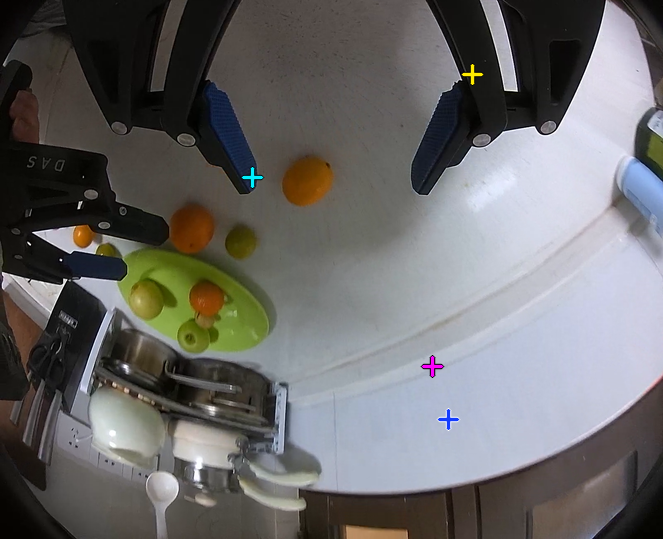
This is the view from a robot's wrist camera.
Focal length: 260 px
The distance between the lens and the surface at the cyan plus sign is 11 cm.
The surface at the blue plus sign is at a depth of 27 cm.
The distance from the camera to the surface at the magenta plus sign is 33 cm.
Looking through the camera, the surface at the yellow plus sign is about 4 cm away.
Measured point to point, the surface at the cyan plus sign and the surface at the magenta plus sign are 35 cm apart.
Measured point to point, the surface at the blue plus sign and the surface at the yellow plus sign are 36 cm apart.
